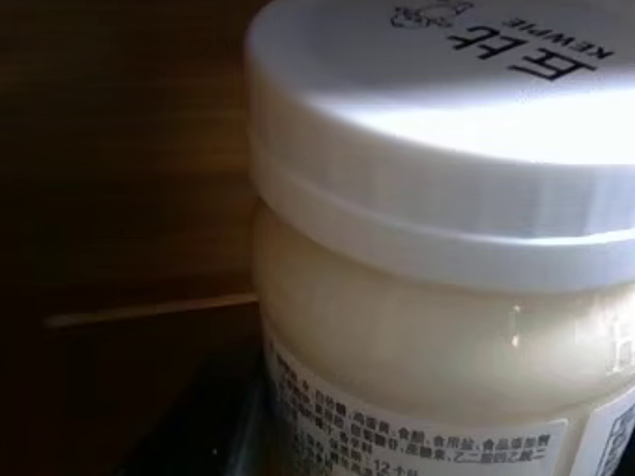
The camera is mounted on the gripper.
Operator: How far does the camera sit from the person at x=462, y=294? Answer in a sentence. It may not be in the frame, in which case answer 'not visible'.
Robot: not visible
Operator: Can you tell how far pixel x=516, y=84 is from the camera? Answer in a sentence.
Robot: The camera is separated from pixel x=516, y=84 by 6.7 cm.
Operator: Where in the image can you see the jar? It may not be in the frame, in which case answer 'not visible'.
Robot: x=479, y=295
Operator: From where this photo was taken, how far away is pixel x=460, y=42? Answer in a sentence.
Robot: Seen from the camera, pixel x=460, y=42 lies at a depth of 7.5 cm.
